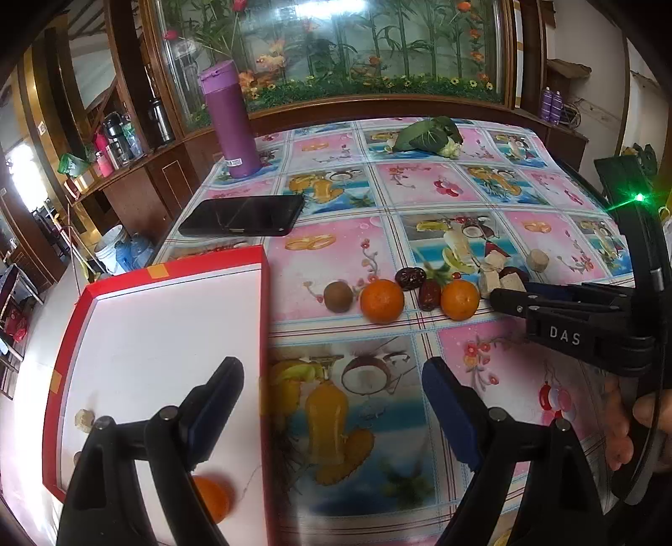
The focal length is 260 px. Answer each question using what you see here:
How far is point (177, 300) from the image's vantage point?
0.727 ft

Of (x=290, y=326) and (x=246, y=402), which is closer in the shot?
(x=246, y=402)

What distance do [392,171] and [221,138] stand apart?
0.951ft

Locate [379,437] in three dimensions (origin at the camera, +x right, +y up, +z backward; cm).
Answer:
(3.0, -9.2, -14.1)

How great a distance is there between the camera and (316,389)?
167 millimetres

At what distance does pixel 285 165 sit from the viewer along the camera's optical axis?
0.415 metres

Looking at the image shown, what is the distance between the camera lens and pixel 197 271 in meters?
0.231

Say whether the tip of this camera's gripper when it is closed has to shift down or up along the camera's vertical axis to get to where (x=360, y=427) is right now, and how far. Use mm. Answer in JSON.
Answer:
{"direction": "down", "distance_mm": 53}

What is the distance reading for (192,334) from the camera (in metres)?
0.196

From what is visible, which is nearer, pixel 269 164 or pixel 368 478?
pixel 368 478

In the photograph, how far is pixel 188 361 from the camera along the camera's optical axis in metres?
0.180

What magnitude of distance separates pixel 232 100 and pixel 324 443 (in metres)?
0.459

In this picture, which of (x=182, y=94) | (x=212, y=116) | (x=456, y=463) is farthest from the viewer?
(x=182, y=94)

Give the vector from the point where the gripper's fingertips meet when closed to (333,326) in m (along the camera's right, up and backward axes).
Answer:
(0.001, 0.006, -0.067)

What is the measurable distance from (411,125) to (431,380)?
1.546ft

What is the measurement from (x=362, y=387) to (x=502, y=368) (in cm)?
10.6

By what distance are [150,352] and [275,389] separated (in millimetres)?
124

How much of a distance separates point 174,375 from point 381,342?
166mm

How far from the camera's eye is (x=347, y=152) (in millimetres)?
421

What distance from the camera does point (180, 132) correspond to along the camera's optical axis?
0.994 meters

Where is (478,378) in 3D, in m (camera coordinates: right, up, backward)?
(0.103, -0.062, -0.154)

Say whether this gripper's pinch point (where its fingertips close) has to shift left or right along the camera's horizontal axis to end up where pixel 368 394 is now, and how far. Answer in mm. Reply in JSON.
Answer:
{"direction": "right", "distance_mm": 25}

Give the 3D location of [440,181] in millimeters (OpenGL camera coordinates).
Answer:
(155, 154, -323)

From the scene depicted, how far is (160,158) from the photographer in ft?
3.266

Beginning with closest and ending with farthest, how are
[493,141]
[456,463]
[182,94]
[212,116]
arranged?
[456,463] → [212,116] → [493,141] → [182,94]

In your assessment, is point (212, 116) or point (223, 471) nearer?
point (223, 471)

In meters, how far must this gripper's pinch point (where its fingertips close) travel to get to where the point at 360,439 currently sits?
0.063
